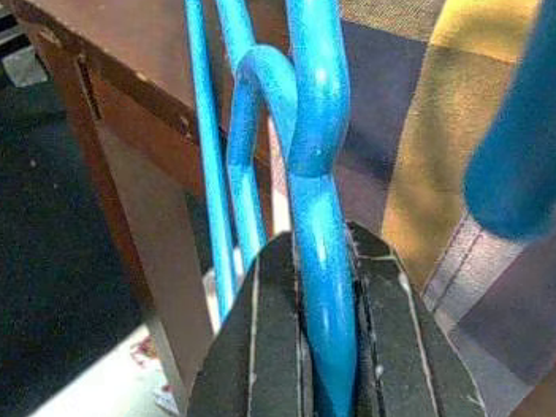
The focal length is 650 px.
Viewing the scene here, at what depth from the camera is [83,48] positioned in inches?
11.38

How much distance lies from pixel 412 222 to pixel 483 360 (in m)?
0.038

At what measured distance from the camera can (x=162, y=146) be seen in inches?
11.40

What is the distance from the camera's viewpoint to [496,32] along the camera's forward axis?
13.4cm

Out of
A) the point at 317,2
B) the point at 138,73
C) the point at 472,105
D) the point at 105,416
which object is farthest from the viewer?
the point at 105,416

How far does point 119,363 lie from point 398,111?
33.94 inches

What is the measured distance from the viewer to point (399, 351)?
75 millimetres

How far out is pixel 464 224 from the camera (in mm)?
150

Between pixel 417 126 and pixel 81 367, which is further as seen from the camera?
pixel 81 367

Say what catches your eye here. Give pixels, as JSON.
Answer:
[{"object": "blue hanger", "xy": [306, 40]}]

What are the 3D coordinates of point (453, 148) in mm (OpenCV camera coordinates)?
(39, -14, 146)

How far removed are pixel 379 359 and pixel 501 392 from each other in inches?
3.95

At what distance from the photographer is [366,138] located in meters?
0.161

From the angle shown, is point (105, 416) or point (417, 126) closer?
point (417, 126)

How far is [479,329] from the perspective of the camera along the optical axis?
158mm

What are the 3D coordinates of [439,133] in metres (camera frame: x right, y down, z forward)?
(0.037, -0.017, 0.148)

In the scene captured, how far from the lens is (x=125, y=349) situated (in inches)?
37.46

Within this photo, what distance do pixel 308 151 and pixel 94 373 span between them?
0.921 metres
